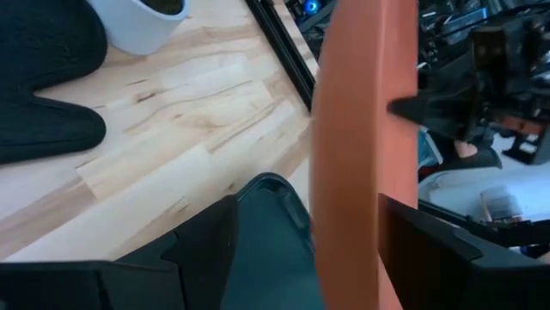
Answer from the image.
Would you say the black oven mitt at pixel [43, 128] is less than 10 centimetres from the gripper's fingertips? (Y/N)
N
